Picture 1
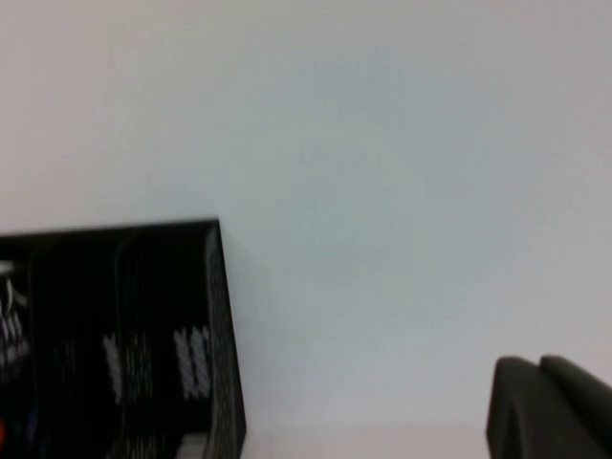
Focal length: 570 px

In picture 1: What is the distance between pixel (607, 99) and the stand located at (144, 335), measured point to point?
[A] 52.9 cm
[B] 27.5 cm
[A]
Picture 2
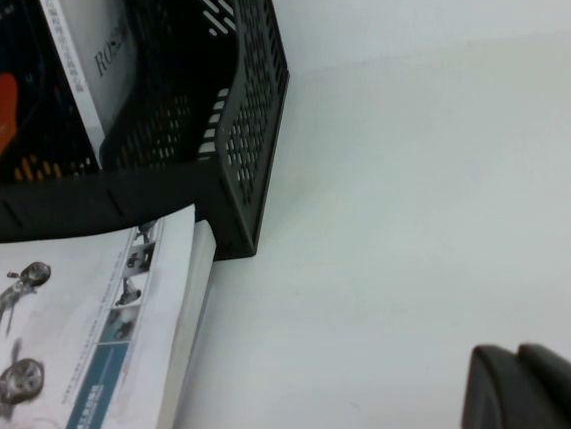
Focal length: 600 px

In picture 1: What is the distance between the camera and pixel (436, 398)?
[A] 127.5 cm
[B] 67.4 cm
[B]
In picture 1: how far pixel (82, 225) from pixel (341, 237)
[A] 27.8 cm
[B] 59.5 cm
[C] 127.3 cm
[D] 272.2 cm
[A]
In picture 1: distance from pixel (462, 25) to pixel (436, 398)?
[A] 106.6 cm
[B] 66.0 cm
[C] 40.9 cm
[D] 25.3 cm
[C]
